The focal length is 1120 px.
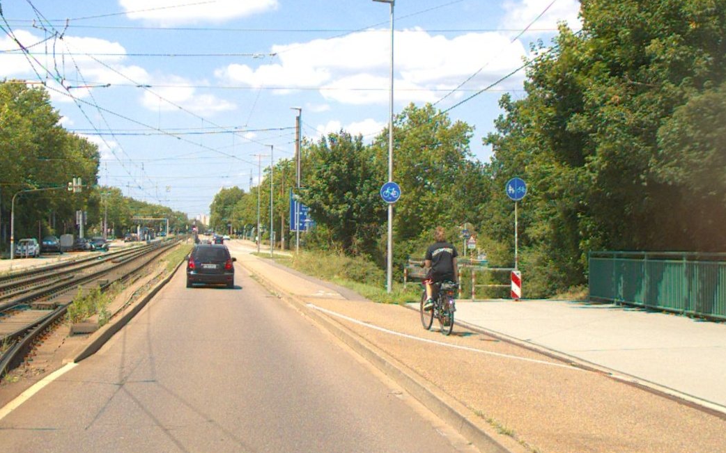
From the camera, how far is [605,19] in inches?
968

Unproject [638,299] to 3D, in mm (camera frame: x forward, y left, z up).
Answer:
(27789, -6610, -1691)

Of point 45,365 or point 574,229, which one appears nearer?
point 45,365

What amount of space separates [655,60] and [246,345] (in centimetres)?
1120

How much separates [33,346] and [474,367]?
23.3 ft

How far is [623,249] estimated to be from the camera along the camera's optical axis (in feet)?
105

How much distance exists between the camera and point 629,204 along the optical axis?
1115 inches

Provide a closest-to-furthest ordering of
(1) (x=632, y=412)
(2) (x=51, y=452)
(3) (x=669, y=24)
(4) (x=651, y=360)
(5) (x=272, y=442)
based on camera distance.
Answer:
(2) (x=51, y=452) < (5) (x=272, y=442) < (1) (x=632, y=412) < (4) (x=651, y=360) < (3) (x=669, y=24)

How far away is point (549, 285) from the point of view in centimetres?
3685

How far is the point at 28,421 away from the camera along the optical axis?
9.11 m

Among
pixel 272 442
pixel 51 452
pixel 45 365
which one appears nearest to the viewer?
pixel 51 452

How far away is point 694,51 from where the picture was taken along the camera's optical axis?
23937mm

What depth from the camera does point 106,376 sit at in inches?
496

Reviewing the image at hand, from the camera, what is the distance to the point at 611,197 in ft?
98.4

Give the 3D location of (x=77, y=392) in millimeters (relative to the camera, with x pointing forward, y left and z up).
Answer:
(11108, 2865, -1593)

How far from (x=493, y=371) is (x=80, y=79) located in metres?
19.7

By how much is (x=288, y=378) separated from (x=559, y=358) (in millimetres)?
4632

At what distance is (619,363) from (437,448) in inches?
283

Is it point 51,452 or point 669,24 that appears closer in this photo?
point 51,452

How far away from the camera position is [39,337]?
707 inches

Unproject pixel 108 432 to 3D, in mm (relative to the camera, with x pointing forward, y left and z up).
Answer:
(8890, 2043, -1579)

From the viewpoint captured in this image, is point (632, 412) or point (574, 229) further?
point (574, 229)

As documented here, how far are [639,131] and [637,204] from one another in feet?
6.32
